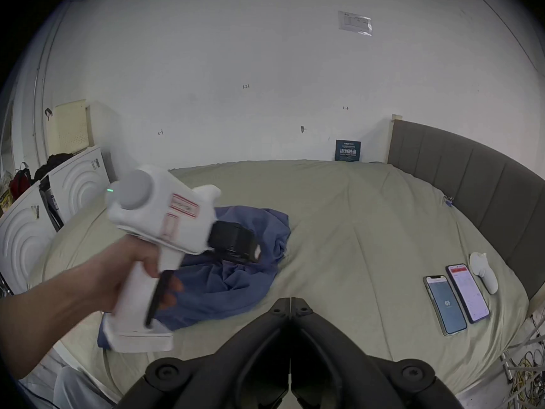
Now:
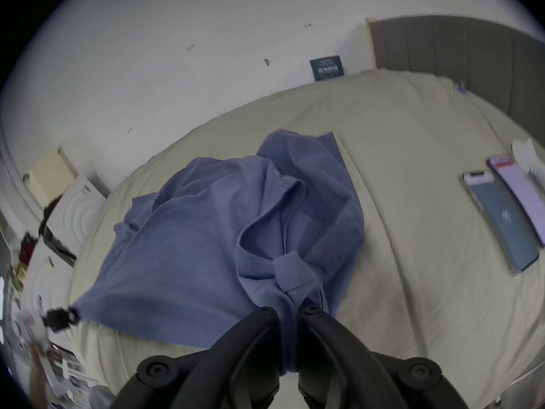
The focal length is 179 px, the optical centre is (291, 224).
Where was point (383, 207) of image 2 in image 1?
[377, 288]
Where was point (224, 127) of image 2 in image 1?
[258, 181]
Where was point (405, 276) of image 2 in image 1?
[384, 323]
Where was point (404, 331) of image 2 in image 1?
[382, 347]
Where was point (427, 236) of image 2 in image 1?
[397, 306]
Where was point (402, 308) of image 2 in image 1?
[382, 337]
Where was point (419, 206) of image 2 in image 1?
[395, 290]
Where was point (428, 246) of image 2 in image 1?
[397, 311]
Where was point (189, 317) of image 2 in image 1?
hidden
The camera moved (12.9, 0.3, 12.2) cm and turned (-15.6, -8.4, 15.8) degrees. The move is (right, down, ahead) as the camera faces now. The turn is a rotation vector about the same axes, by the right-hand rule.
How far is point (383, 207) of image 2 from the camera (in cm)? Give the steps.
Same point in image 1: (377, 288)
Lens distortion: too large to triangulate
Depth by eye ~ 17.0 cm
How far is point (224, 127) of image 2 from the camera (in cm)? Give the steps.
Same point in image 1: (258, 181)
Lens distortion: too large to triangulate
Depth by eye ~ 53.9 cm
